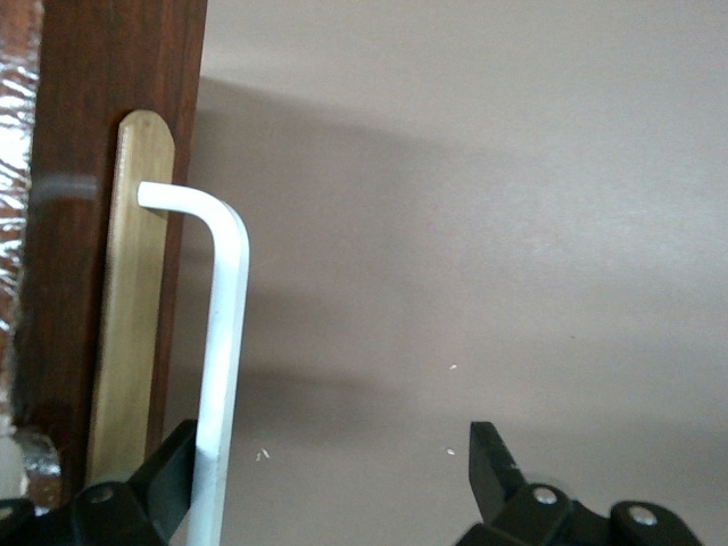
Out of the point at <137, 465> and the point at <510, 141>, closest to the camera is the point at <137, 465>.
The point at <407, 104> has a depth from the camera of 276 millimeters.
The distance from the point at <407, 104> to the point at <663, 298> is 202 millimeters.
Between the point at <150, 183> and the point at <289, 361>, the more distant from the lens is the point at <289, 361>.
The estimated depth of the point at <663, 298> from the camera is 275 millimeters.
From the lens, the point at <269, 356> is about 285 millimeters away.
